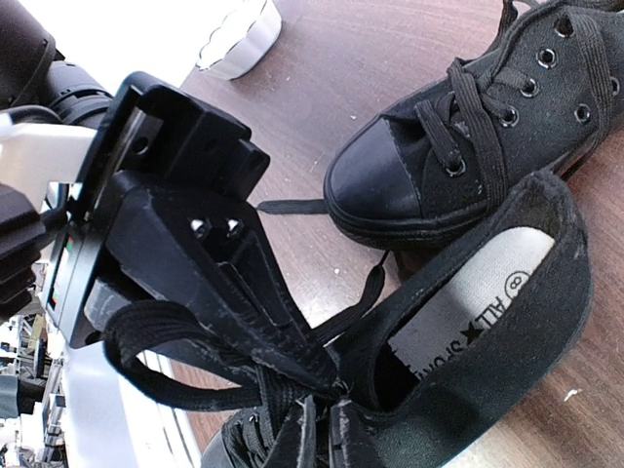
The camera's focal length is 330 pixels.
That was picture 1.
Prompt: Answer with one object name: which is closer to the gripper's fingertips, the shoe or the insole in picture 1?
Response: insole

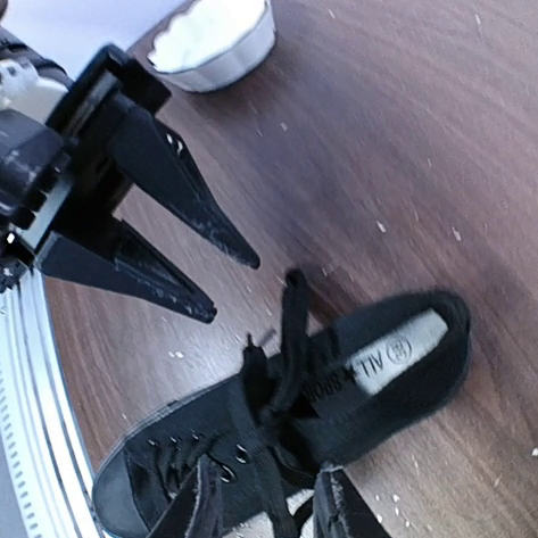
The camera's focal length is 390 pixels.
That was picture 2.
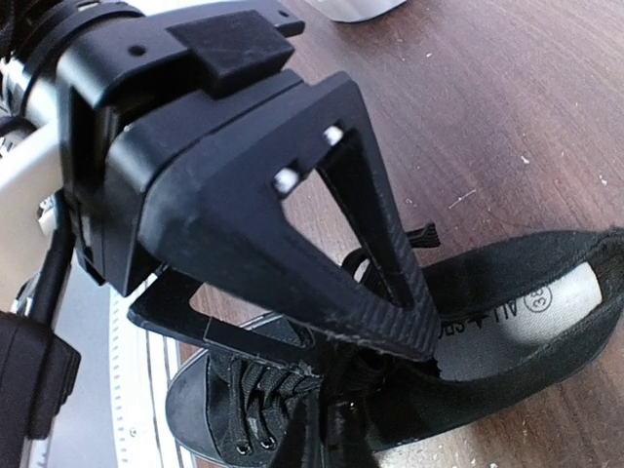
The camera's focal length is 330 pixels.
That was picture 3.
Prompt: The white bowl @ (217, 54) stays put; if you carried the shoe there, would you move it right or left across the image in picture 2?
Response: left

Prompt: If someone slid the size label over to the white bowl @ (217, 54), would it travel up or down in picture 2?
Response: up

